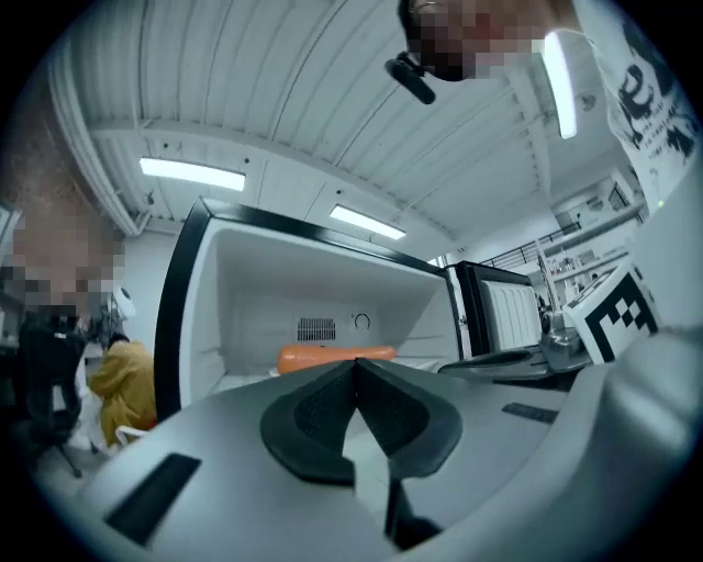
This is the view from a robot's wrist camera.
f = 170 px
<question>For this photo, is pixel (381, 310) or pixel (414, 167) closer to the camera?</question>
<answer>Pixel (381, 310).</answer>
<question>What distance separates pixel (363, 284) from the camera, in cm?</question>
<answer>28.9 cm.</answer>
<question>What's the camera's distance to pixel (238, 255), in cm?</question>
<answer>15.8 cm.</answer>
